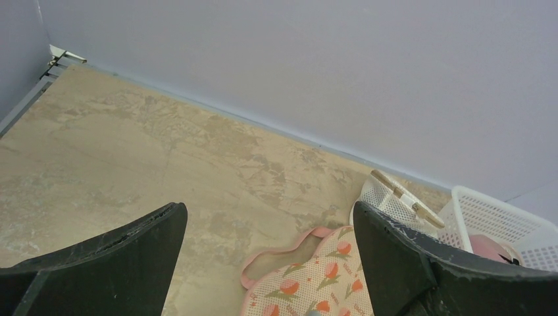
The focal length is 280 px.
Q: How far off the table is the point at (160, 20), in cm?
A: 13.7 cm
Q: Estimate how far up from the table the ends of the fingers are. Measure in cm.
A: 32.1 cm
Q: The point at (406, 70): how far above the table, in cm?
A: 23.6 cm
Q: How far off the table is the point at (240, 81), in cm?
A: 7.7 cm
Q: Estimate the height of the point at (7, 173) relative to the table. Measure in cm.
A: 0.0 cm
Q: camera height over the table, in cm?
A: 44.8 cm
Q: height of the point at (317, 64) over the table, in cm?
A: 17.8 cm
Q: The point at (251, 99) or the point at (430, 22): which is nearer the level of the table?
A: the point at (251, 99)
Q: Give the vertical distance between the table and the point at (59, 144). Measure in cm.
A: 0.0 cm
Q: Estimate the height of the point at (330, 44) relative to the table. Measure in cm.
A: 22.1 cm
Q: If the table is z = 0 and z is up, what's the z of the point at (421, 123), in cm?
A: 14.9 cm
